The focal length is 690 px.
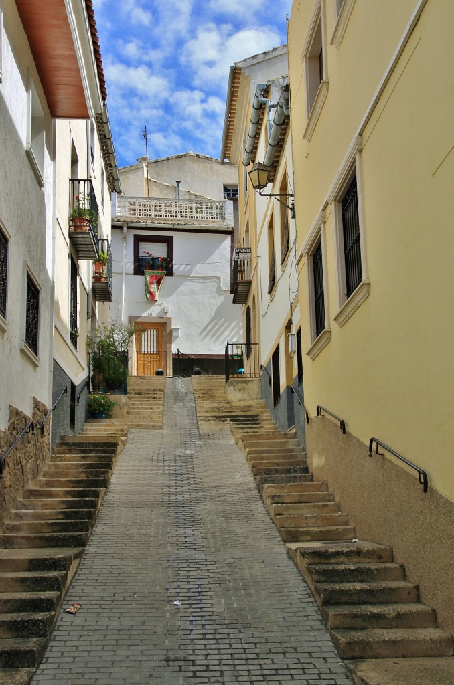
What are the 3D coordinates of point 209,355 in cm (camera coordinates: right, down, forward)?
(-64, 49, 2591)

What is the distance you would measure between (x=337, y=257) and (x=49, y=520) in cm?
459

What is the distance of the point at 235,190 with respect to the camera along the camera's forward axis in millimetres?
32781

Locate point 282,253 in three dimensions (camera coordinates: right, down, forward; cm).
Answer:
(116, -184, 1428)

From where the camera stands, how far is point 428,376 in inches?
216

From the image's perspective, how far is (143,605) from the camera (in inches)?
241

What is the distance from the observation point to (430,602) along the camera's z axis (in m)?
5.55

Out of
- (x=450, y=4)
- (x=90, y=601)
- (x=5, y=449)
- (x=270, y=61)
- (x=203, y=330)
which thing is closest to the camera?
(x=450, y=4)

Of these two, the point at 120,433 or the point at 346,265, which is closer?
the point at 346,265

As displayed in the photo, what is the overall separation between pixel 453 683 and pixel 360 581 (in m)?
1.69

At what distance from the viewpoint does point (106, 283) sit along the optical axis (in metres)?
17.3

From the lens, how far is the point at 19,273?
852cm

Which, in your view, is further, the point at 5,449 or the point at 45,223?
the point at 45,223

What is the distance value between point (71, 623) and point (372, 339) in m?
3.87

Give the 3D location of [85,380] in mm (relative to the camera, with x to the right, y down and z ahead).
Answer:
(-3103, 829, 15117)

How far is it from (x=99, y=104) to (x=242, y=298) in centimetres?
1086

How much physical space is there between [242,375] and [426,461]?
46.7 feet

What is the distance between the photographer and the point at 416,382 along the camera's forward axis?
5.77m

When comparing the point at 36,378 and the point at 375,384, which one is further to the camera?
the point at 36,378

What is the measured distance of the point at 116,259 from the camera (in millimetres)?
25922

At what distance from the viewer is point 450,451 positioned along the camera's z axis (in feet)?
16.6

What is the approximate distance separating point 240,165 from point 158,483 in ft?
49.5

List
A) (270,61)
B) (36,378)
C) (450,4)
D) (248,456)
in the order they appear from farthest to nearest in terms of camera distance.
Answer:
(270,61) > (248,456) > (36,378) > (450,4)
